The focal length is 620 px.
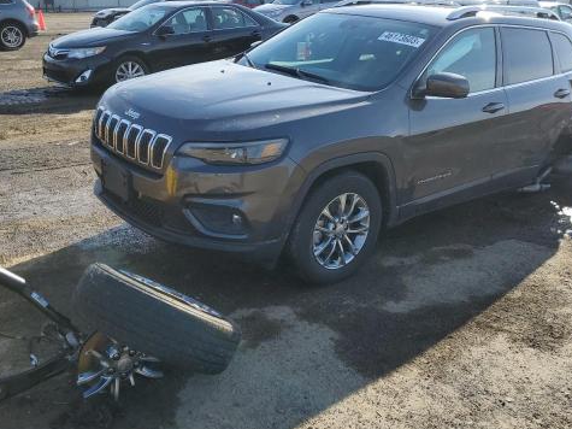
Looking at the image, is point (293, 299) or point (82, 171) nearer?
point (293, 299)

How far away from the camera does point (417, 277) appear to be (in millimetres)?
4551

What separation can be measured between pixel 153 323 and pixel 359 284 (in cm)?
198

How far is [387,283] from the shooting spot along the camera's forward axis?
4.42 m

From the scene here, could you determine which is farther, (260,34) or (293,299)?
(260,34)

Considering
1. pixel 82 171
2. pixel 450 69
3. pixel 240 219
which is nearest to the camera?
pixel 240 219

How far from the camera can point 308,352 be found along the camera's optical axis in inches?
140

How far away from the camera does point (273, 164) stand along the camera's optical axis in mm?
3627

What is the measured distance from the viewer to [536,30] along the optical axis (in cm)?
550

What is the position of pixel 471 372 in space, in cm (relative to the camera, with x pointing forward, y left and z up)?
(348, -103, -88)

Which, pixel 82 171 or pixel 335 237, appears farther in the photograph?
pixel 82 171

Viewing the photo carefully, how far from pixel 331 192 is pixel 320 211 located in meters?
0.14

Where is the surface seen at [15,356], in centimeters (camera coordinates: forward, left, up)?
(331, 145, -75)

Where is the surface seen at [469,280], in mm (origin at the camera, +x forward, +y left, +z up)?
(4579, -1348, -482)

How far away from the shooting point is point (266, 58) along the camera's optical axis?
504 centimetres

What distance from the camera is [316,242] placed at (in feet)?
13.5

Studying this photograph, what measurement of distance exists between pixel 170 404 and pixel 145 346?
505 mm

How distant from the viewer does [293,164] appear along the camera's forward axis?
3.68 m

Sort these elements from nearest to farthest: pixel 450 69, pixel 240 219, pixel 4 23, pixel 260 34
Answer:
pixel 240 219
pixel 450 69
pixel 260 34
pixel 4 23

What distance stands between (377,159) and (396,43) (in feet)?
3.44

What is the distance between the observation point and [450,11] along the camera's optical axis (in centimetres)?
489

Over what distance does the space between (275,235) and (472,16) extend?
100 inches

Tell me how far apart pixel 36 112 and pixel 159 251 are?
5573 mm
